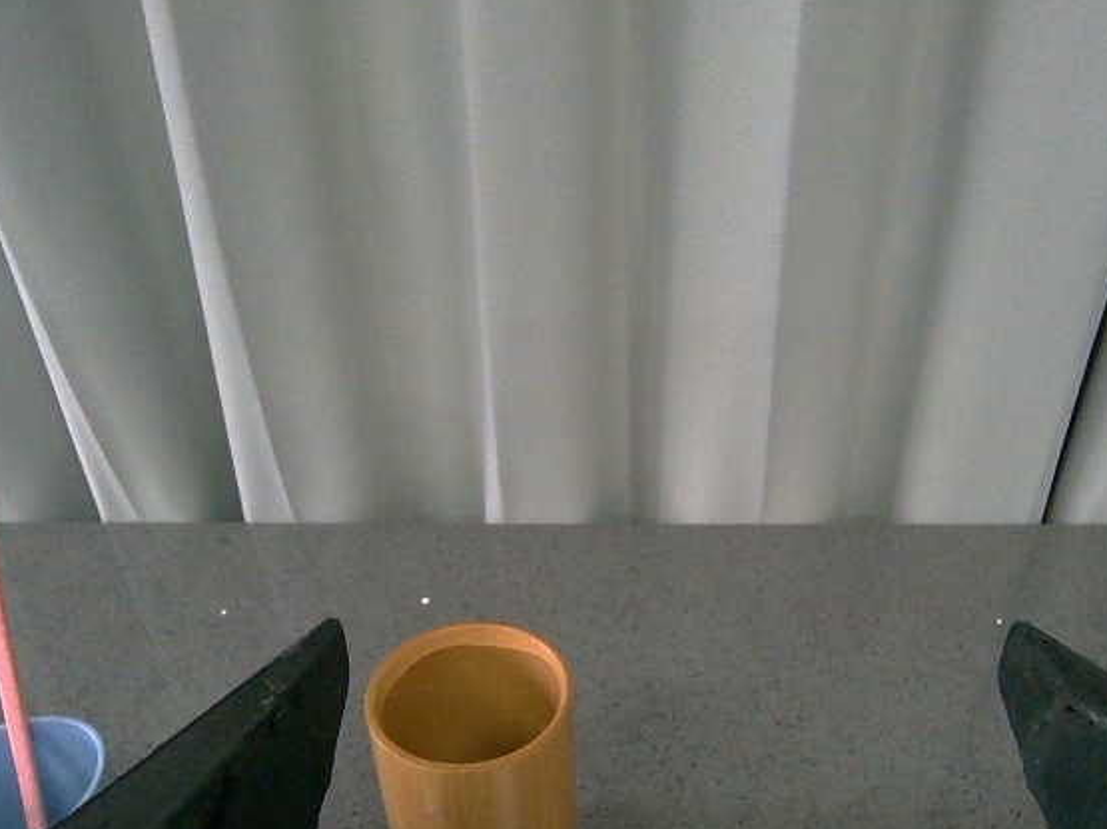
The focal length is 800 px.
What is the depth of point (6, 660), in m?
0.310
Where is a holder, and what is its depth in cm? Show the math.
Position in the image: (469, 776)
Edge pixels: (379, 780), (572, 775)
Span in the image = sqrt((572 - 379)^2 + (780 - 775)^2) = 193 px
True span: about 7.3 cm
Distance = focal length * true span / span in the image = 800 * 7.3 / 193 = 30.3 cm
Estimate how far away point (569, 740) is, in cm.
30.8
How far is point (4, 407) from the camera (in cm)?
61.9
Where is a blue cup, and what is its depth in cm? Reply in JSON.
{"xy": [8, 786], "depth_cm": 33.0}
